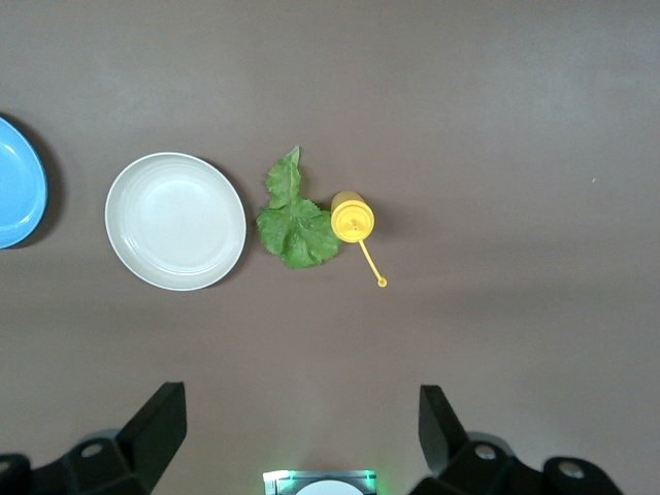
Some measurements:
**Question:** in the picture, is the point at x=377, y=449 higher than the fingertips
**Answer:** No

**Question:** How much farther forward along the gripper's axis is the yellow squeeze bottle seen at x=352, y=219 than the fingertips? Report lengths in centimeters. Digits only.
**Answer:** 27.8

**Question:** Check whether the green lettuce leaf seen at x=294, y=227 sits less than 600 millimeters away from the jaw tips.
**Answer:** Yes

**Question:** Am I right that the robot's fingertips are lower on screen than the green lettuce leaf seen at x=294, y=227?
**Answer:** Yes

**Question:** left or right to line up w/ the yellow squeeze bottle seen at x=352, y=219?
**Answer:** right

